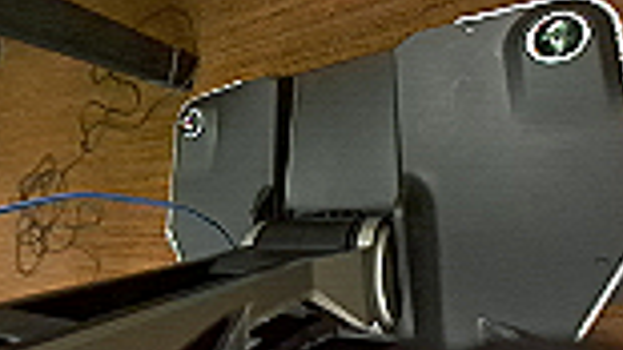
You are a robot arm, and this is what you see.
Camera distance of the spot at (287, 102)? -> Close to 0.584 m.
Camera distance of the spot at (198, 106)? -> Close to 0.643 m.
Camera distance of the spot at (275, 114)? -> Close to 0.561 m.
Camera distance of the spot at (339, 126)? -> Close to 0.541 m.
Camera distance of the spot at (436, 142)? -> Close to 0.430 m.
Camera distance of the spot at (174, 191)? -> Close to 0.654 m.
